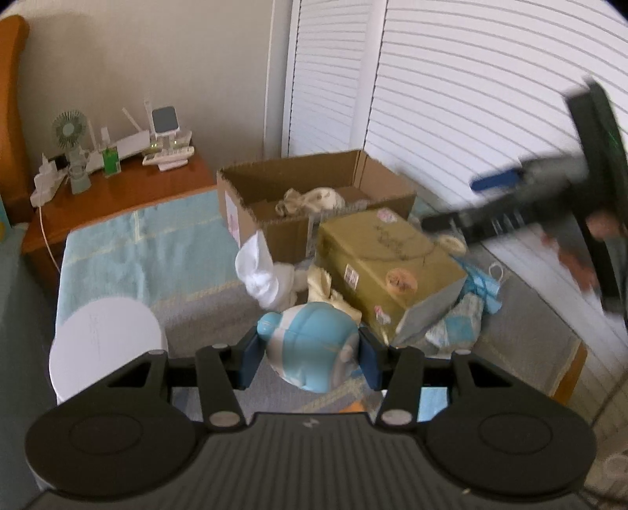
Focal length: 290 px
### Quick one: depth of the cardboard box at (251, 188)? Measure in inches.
15 inches

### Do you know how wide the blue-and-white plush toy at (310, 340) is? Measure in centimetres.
4 centimetres

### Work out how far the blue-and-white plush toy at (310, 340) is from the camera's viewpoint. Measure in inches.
5 inches

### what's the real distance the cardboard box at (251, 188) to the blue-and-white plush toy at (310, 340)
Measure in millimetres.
302 millimetres

